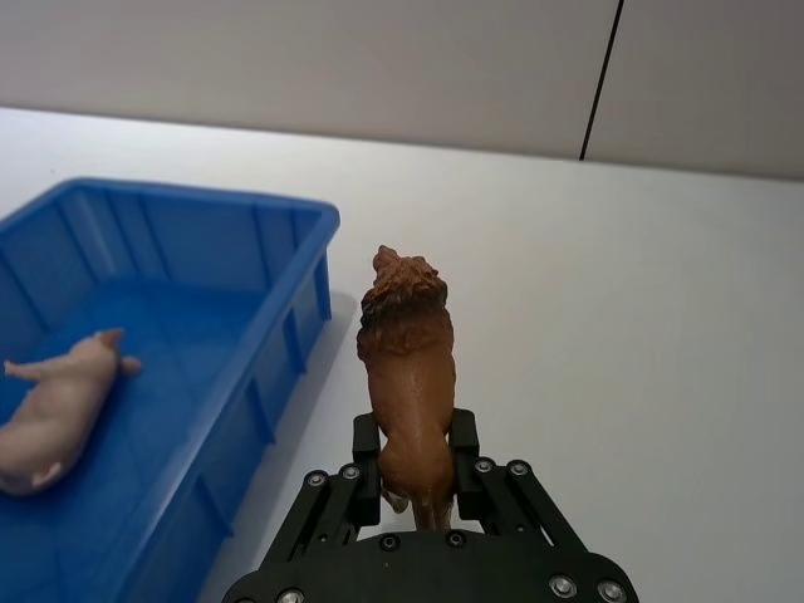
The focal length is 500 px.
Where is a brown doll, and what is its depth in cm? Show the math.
Position in the image: (407, 357)
Edges: (368, 388), (455, 388)
Apparent size = 455 - 368 = 87 px
Physical size ~ 2.9 cm
Distance = focal length * physical size / apparent size = 500 * 2.9 / 87 = 16.7 cm
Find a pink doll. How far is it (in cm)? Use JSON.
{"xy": [50, 407], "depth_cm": 22.0}
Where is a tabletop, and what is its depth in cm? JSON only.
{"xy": [603, 314], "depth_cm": 32.6}
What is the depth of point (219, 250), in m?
0.312
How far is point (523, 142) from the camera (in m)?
0.509
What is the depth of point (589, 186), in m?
0.446
